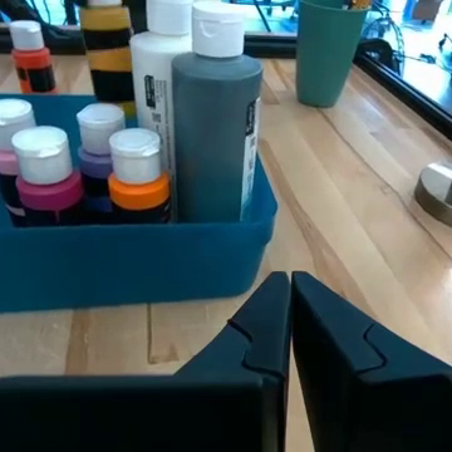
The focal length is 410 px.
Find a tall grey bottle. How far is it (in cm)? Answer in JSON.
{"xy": [215, 74], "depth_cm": 20.3}
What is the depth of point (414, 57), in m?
4.04
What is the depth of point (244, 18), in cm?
20.4
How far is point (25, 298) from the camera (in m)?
0.24
